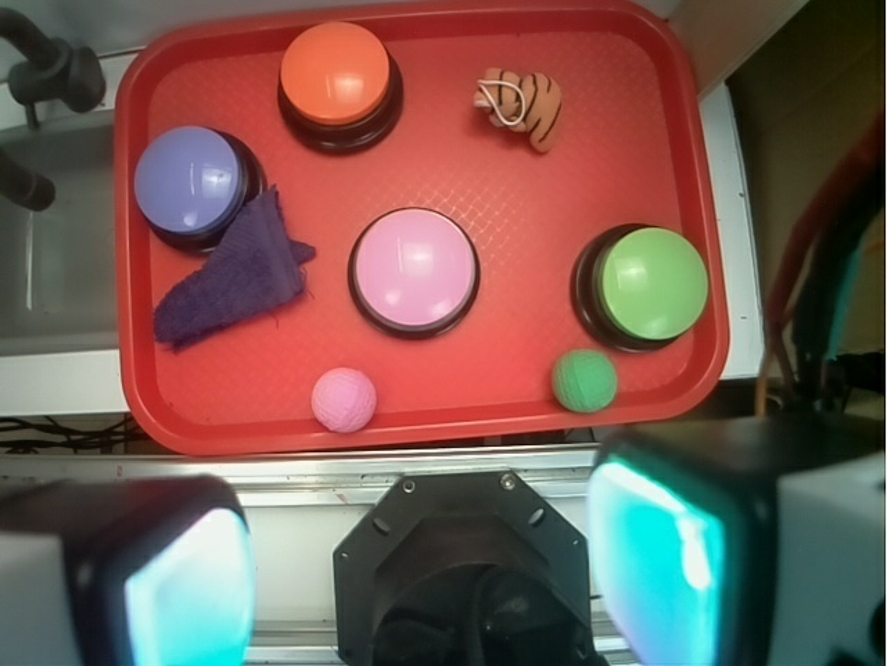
Q1. Does the green ball near (584, 380) surpass 9 cm in width? Yes or no?
A1. no

Q2. Camera distance of the red tray near (456, 415)?
A2. 31 cm

Q3. How wide should I open the fingers to get around the blue button near (196, 185)?
A3. 7 cm

Q4. What would you say the width of the pink ball near (344, 401) is?
A4. 4 cm

Q5. Is the pink button near (412, 268) more than 5.3 cm in width? Yes or no?
A5. yes

